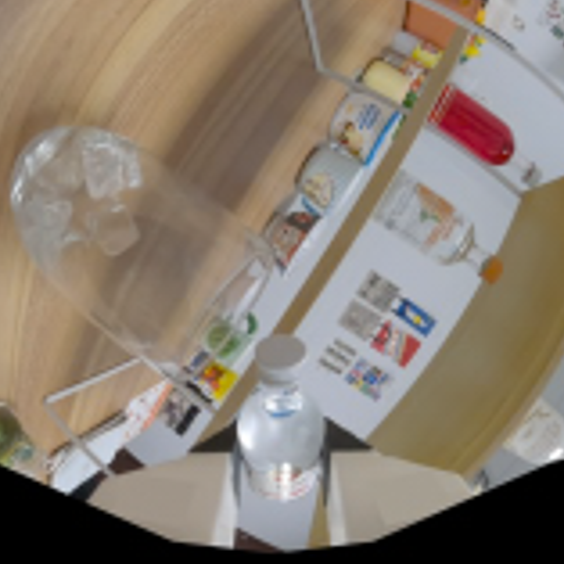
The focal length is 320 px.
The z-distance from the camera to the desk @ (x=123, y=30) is 11.0 centimetres.
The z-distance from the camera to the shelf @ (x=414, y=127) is 15.1 centimetres.
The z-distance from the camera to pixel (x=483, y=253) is 17.7 centimetres.
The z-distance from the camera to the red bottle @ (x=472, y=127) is 16.6 centimetres.
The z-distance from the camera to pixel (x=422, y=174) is 183.4 centimetres.
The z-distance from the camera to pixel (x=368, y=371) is 199.2 centimetres.
